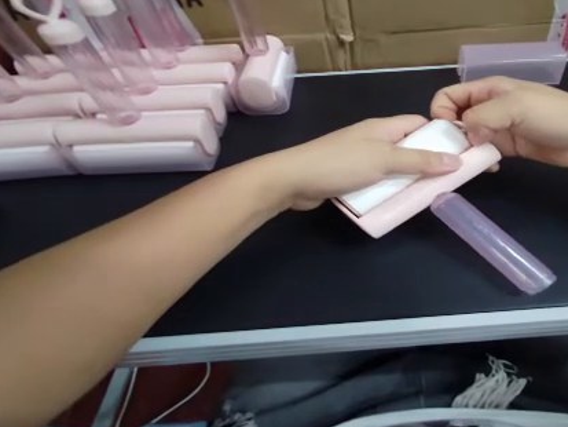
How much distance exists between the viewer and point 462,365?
44.9 centimetres

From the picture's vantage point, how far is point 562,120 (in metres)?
0.23

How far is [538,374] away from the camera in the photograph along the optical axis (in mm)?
423

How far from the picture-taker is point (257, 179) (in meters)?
0.26

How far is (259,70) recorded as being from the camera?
1.350 ft

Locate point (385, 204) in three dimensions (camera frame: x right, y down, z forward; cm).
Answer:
(6.8, -0.7, 28.4)

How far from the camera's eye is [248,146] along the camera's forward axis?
0.49 m

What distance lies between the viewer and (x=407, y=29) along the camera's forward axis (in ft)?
1.44

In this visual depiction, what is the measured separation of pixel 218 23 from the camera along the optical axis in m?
0.46

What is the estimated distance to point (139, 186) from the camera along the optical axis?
441 mm

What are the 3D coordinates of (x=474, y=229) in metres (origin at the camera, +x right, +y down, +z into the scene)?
(0.122, 0.014, 0.267)

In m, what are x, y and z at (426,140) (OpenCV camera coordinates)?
(0.096, -0.065, 0.279)
